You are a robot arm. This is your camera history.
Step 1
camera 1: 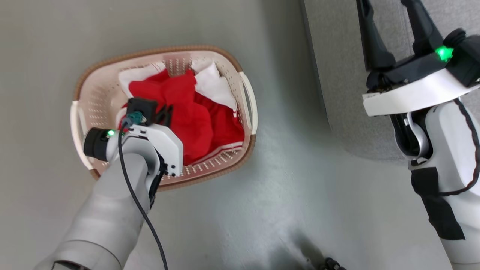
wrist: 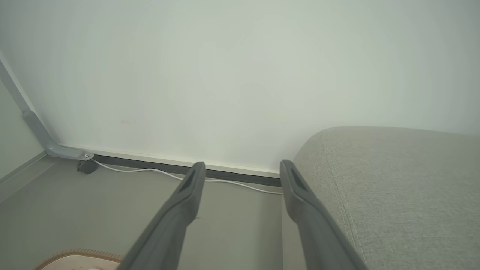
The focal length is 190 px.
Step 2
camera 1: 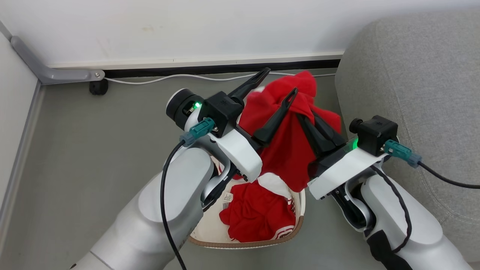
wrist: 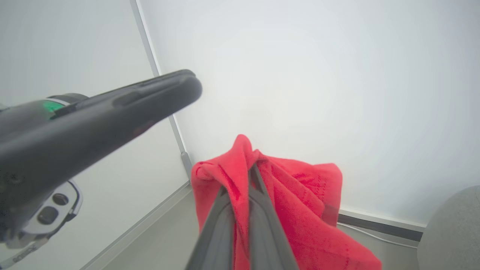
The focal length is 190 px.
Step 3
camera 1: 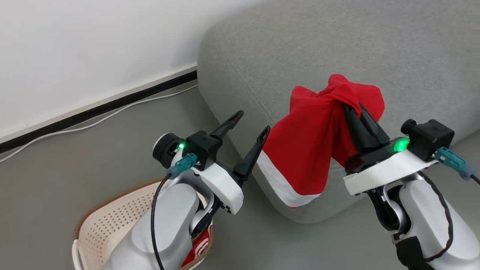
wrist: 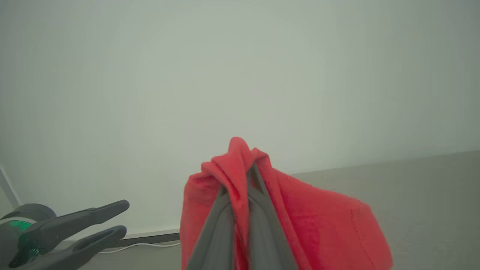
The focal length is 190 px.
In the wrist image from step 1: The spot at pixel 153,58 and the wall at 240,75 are 24.1 centimeters apart.
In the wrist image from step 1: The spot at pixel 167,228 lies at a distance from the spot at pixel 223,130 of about 54.9 centimeters.
